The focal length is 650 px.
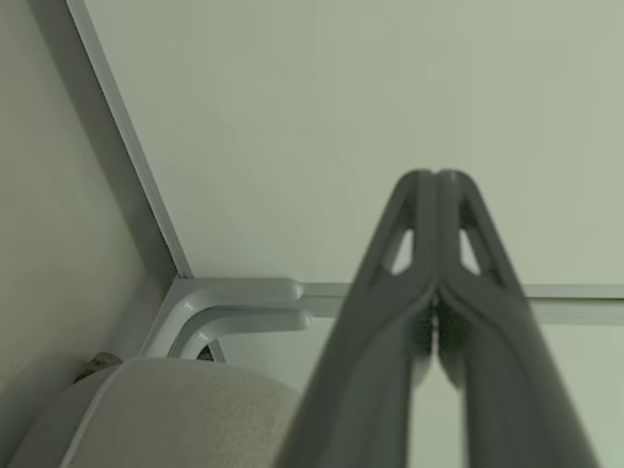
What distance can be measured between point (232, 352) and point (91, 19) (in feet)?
1.829

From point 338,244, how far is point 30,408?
426mm

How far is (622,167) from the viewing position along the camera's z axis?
0.750m

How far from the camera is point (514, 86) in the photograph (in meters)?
0.718

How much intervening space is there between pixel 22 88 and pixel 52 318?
0.280 meters

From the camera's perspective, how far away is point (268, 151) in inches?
33.32

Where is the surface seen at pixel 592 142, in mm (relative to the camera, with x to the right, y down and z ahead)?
(340, -112, 739)

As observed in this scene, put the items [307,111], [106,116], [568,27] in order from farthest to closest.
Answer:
[106,116] → [307,111] → [568,27]

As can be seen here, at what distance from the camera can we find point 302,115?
802 mm

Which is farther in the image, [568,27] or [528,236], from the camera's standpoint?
[528,236]

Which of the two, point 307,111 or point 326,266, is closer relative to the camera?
point 307,111

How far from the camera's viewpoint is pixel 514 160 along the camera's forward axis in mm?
783

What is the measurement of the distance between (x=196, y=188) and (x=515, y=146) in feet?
1.401

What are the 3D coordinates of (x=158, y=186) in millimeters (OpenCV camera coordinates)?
(-202, -66, 915)

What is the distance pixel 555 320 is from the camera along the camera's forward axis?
90.9cm

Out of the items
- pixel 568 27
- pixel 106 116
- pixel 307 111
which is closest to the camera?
pixel 568 27

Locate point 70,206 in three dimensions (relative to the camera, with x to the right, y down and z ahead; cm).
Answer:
(-30.7, -3.8, 89.3)

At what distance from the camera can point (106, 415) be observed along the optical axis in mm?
742

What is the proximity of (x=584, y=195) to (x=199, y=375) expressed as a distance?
0.522 m

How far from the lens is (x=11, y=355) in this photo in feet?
2.588

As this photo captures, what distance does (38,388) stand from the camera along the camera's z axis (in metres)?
0.829

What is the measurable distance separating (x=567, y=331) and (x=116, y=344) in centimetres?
65.7

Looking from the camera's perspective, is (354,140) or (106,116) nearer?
(354,140)
